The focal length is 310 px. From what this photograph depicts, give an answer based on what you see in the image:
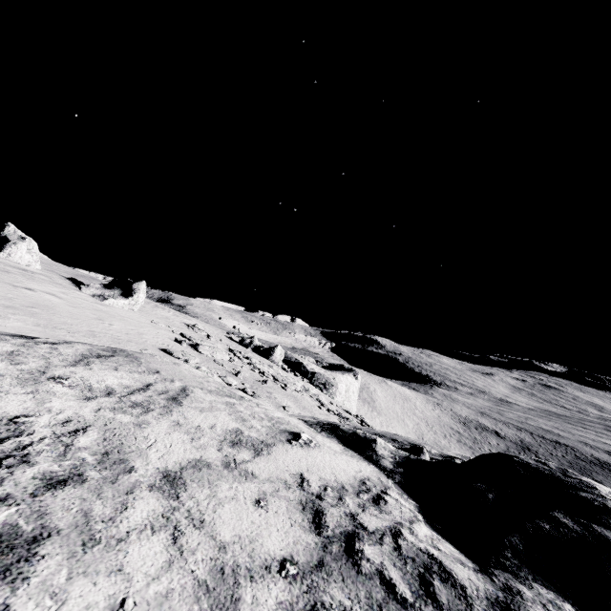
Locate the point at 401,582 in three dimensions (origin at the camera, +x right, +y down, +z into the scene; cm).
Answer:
(134, 388, 428)

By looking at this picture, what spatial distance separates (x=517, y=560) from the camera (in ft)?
17.1

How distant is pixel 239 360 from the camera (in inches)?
1035

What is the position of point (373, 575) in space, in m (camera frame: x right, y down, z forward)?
(0.95, 3.75, 4.25)

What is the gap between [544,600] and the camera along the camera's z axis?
4.54 metres

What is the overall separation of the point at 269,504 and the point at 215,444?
1780mm

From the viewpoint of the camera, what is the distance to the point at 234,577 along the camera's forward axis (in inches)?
144

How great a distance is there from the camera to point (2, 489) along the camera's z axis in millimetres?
3600

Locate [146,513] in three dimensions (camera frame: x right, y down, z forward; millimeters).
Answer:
(-2108, 2753, 4051)

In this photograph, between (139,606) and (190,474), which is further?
(190,474)

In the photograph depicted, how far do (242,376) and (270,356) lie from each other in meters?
21.2

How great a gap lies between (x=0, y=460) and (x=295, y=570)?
4143 millimetres

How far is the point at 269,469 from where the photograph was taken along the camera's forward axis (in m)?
5.96

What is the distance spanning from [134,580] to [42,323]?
1159 centimetres

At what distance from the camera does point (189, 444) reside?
5.89 metres

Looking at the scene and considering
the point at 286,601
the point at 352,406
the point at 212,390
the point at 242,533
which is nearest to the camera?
the point at 286,601

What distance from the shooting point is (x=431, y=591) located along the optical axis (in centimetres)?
426

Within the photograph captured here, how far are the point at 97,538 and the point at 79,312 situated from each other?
48.2ft

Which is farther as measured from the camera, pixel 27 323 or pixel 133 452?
pixel 27 323

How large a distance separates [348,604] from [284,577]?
0.85 m

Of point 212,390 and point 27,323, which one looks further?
point 27,323

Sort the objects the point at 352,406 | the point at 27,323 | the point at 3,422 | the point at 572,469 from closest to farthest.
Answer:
the point at 3,422 < the point at 27,323 < the point at 352,406 < the point at 572,469

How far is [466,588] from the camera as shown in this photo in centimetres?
443
